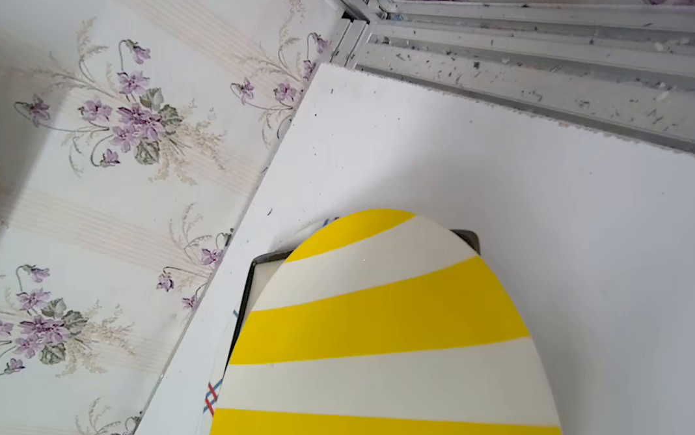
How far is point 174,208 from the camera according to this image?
1.544 feet

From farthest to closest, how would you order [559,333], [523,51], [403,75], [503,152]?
[403,75] > [523,51] > [503,152] > [559,333]

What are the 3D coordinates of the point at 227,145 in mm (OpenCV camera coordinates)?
(-131, -73, 478)

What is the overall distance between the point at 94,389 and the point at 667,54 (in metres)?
0.582

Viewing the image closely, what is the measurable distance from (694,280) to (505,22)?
24.2cm

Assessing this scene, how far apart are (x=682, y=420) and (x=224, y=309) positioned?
1.176 feet

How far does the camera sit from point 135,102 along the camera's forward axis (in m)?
0.420

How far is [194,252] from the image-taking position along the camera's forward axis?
49.7cm

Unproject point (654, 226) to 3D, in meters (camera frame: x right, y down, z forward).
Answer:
(0.133, 0.004, 0.192)

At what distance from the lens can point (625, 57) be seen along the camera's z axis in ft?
0.808

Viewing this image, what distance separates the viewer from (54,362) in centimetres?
45.8

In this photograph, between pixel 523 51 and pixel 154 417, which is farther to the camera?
pixel 154 417

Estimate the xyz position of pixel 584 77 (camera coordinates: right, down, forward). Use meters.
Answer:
(0.139, -0.077, 0.260)

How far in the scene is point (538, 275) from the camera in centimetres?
22.0

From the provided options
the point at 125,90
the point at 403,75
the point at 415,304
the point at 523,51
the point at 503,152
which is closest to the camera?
the point at 415,304

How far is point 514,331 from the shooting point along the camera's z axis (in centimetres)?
17.9

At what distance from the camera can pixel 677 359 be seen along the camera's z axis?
6.79 inches

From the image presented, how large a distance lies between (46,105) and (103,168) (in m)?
0.069

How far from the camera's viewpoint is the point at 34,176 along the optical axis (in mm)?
398

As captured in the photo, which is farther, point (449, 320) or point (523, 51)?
point (523, 51)

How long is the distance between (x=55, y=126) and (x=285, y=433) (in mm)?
327

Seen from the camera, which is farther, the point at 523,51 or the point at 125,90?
the point at 125,90

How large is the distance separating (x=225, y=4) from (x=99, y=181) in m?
0.204
